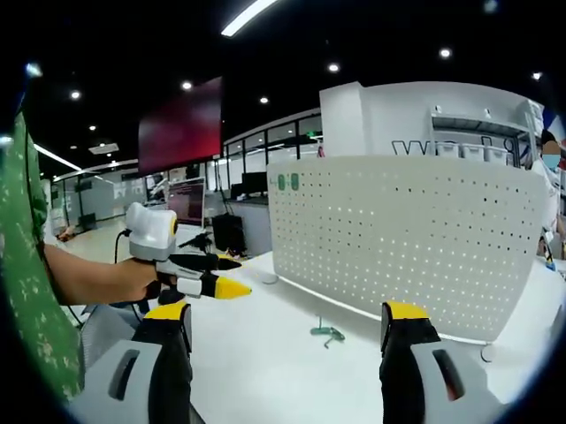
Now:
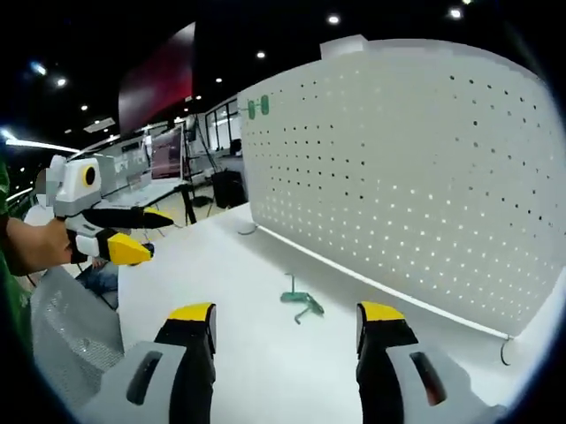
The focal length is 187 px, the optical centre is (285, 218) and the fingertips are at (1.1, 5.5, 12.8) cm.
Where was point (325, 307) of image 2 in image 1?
[346, 335]
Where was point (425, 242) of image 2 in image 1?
[426, 278]
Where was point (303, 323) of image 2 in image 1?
[330, 348]
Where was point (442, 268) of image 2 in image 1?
[438, 295]
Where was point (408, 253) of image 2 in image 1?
[414, 287]
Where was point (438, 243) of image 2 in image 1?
[434, 278]
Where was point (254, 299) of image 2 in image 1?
[290, 334]
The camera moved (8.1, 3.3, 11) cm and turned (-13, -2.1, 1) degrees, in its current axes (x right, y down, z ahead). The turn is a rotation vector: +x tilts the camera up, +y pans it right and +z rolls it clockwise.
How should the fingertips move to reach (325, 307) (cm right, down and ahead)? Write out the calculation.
Match in image 1: (346, 335)
Lens distortion: too large to triangulate
Depth ≈ 26.4 cm
Right of the camera ≈ 6.1 cm
Down from the camera ≈ 13.9 cm
From the fingertips = (right, down, depth) − fingertips = (6.1, 13.9, 26.4) − (1.1, 5.5, 12.8) = (5.0, 8.4, 13.6) cm
If I closed now, would that point be between the fingertips? no
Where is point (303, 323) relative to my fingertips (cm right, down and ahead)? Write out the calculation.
Match in image 1: (330, 348)
Lens distortion: too large to triangulate
Depth ≈ 24.1 cm
Right of the camera ≈ 2.6 cm
Down from the camera ≈ 15.4 cm
From the fingertips = (right, down, depth) − fingertips = (2.6, 15.4, 24.1) − (1.1, 5.5, 12.8) = (1.5, 9.9, 11.3) cm
If I closed now, would that point be between the fingertips? no
